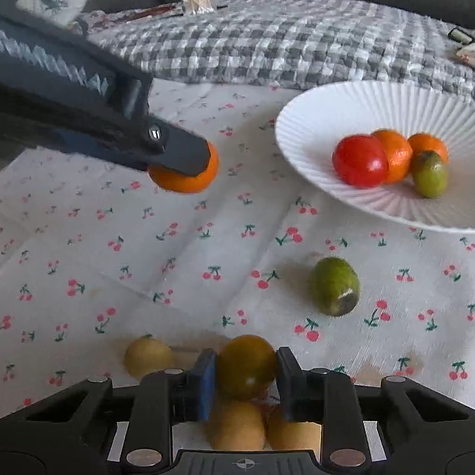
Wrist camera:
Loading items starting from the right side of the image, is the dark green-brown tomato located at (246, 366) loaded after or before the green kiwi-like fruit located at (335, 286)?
After.

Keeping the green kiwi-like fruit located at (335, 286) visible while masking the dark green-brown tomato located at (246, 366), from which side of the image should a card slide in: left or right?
Left.

